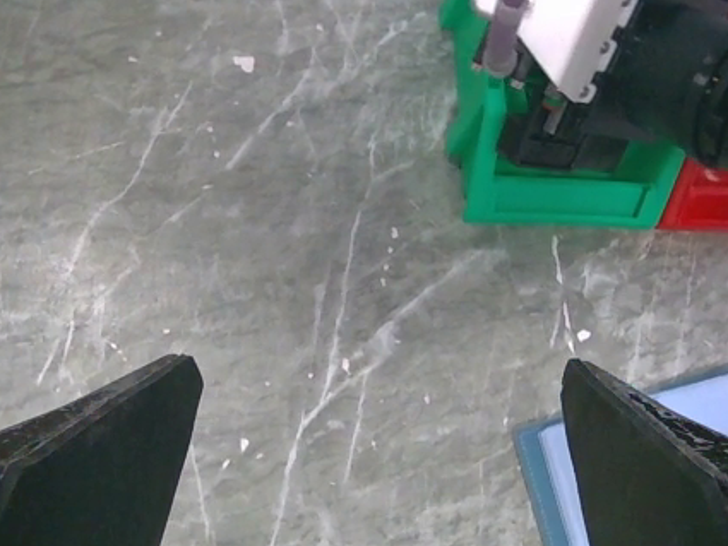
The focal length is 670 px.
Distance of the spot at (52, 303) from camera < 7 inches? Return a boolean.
False
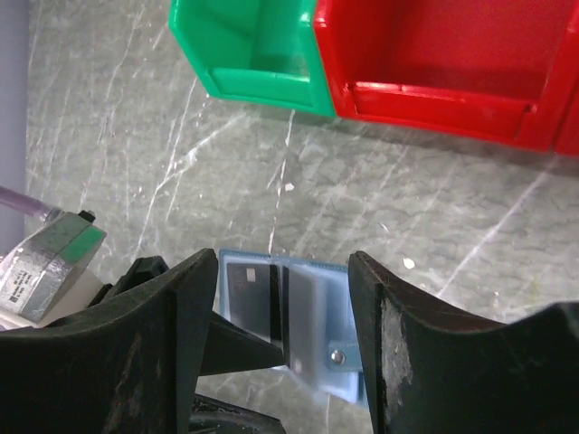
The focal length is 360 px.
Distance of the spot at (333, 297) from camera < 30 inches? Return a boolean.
True
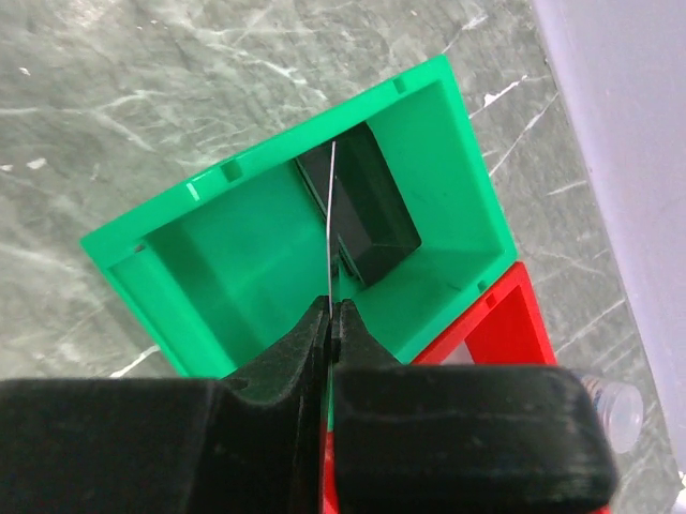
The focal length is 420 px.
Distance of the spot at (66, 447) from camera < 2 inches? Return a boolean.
True
